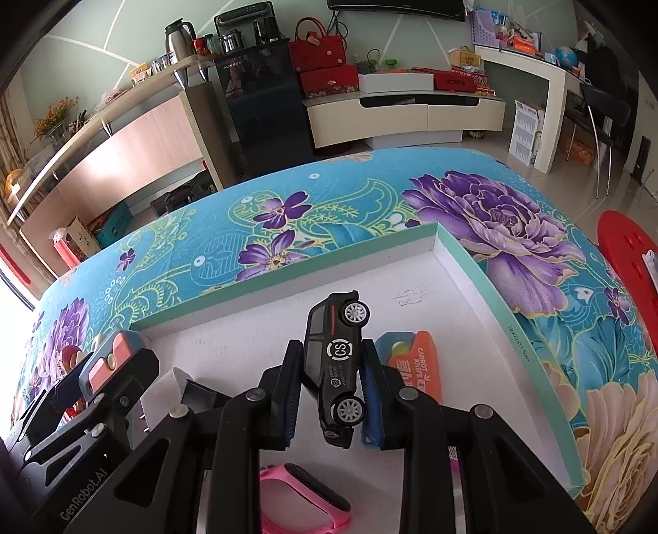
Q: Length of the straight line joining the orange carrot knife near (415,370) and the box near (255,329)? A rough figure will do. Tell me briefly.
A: Somewhere around 12cm.
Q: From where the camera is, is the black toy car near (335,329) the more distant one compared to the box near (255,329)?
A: no
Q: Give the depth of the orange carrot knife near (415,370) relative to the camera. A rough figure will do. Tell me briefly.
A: About 12cm.
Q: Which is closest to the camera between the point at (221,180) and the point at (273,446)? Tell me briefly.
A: the point at (273,446)
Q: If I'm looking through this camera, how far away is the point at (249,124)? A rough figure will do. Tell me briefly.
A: Roughly 94cm from the viewpoint.
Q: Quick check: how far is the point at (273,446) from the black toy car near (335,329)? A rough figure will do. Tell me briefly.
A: My estimate is 6cm.
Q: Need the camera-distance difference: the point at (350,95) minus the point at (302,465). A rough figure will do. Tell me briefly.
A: The point at (350,95) sits 88cm further back.
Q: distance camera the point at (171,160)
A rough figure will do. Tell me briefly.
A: Looks like 107cm.
